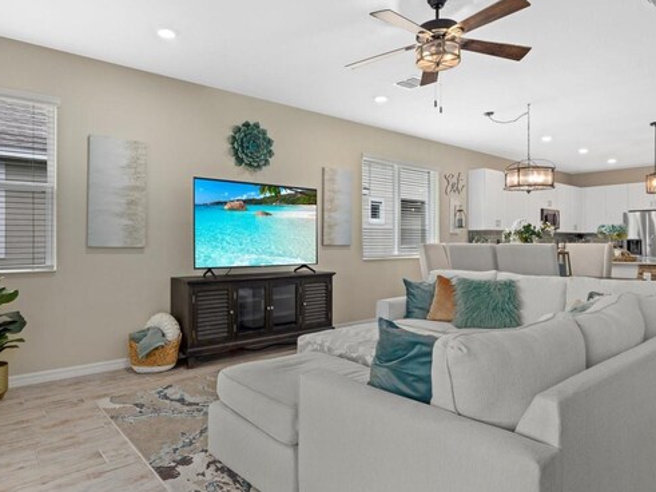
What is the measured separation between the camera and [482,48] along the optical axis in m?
2.85

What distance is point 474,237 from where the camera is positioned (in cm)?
769

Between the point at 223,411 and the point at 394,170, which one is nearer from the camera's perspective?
the point at 223,411

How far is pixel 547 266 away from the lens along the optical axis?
4.13 meters

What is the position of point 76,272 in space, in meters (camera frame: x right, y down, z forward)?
(-2.12, 0.22, 3.70)

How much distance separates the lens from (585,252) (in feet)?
14.5

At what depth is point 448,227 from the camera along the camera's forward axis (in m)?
7.29

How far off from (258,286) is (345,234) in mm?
1678

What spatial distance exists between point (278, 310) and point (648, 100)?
464 cm

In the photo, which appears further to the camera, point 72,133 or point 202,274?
point 202,274

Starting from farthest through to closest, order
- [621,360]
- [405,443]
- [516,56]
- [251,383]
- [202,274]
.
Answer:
[202,274], [516,56], [251,383], [621,360], [405,443]

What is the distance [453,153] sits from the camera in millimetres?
7395

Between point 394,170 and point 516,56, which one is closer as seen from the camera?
point 516,56

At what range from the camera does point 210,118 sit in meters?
4.53

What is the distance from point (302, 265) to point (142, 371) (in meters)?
2.03

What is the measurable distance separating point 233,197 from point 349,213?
1.79 metres

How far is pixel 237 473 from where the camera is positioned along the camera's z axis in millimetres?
2112

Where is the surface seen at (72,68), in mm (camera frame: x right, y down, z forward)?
(-2147, -1487, 3705)

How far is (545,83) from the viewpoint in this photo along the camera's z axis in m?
4.54

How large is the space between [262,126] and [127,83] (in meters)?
1.44

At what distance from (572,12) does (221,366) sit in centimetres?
385

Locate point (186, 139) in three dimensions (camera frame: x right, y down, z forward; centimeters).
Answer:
(-139, -104, 436)

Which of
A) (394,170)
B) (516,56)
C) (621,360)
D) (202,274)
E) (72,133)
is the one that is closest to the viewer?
(621,360)
